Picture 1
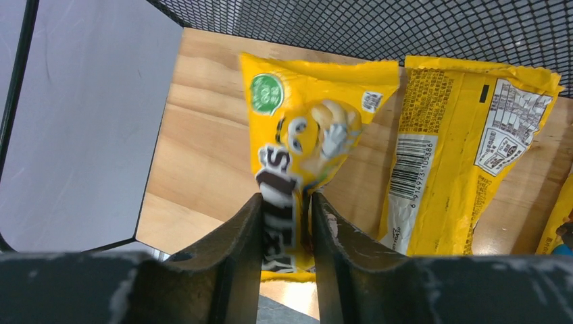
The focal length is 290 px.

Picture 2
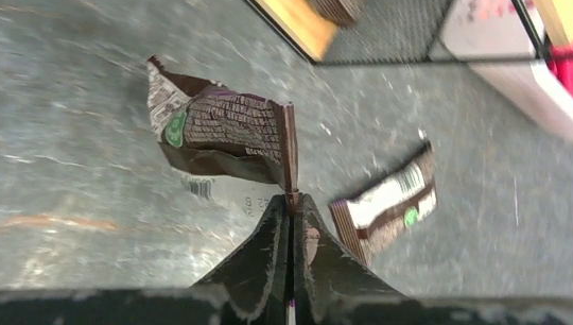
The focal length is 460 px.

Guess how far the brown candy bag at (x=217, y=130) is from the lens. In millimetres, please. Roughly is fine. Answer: roughly 165 mm
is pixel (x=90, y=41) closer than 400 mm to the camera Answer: yes
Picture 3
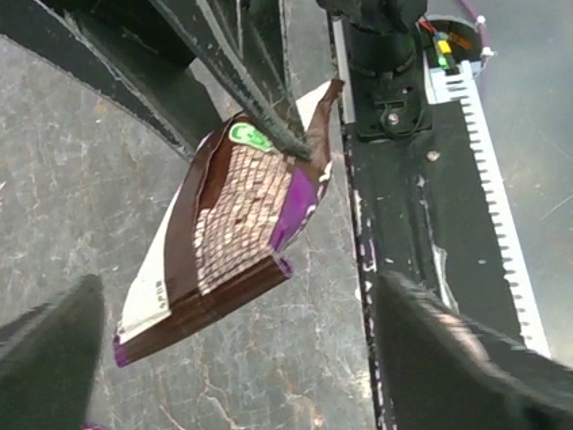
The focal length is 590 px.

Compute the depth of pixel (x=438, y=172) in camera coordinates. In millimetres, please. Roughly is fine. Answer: roughly 537 mm
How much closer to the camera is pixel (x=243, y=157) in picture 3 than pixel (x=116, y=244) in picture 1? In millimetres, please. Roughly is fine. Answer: 218 mm
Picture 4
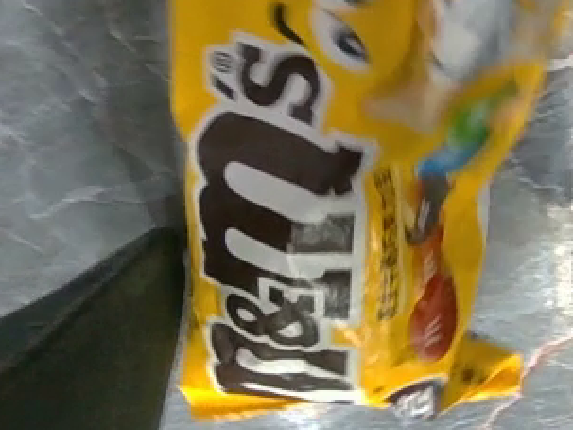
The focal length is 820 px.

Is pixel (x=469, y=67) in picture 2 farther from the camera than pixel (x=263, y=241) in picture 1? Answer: yes
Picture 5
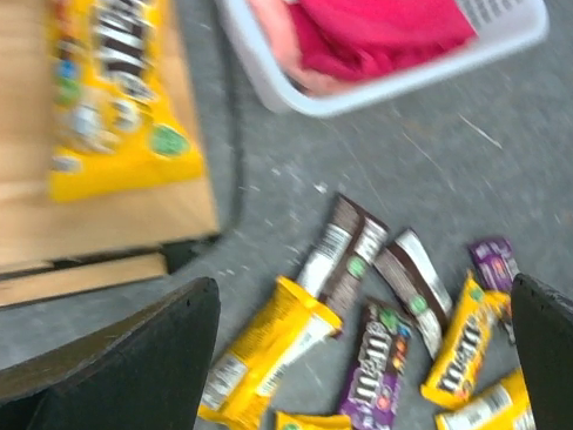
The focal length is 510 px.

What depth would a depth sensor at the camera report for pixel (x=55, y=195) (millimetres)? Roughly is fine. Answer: roughly 243 mm
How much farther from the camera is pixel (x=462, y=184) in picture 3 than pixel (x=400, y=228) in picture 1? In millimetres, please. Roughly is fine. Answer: 393 mm
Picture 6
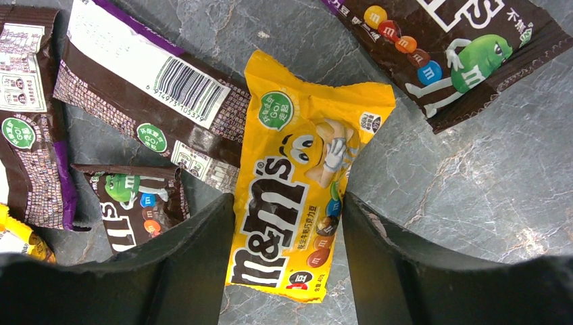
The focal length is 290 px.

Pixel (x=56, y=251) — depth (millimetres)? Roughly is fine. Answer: roughly 201 mm
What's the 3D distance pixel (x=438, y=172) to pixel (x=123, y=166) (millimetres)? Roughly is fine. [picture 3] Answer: roughly 315 mm
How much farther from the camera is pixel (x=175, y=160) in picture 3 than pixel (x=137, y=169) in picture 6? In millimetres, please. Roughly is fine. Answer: 446 mm
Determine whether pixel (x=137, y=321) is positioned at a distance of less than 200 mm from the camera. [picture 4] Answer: yes
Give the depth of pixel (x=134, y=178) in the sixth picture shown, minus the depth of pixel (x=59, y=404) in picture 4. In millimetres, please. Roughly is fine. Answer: 54 mm
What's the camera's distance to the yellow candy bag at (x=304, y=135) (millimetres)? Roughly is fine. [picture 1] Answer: roughly 126 mm
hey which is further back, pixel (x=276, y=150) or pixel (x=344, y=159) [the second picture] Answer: pixel (x=344, y=159)
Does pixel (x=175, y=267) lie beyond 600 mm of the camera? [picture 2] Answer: no
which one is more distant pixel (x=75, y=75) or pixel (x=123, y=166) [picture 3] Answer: pixel (x=123, y=166)
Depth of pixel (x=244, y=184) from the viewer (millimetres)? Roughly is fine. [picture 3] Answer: roughly 152 mm
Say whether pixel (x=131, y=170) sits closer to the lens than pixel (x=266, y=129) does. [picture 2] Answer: no
